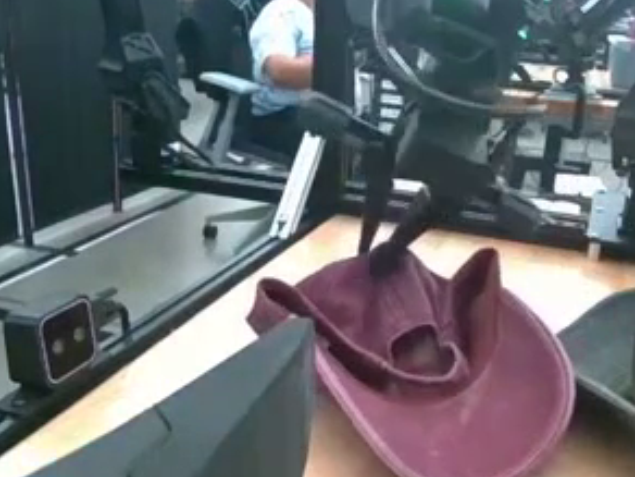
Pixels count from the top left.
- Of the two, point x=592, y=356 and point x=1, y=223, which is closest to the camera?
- point x=592, y=356
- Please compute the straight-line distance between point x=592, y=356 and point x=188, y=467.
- around 444 mm
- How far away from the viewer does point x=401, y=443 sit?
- around 396 mm
